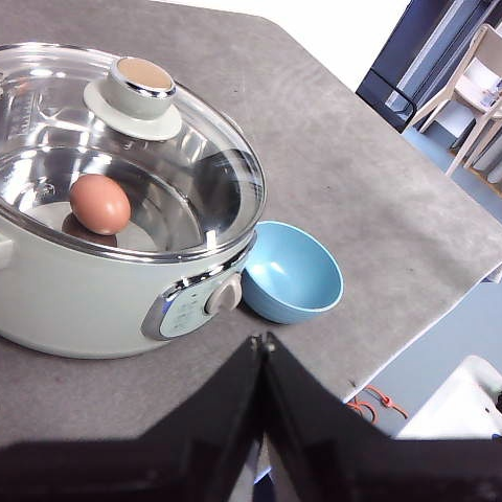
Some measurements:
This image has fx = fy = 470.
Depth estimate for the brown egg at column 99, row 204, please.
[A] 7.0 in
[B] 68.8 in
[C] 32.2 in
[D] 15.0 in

[D] 15.0 in

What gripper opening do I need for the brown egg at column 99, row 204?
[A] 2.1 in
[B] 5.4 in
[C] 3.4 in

[A] 2.1 in

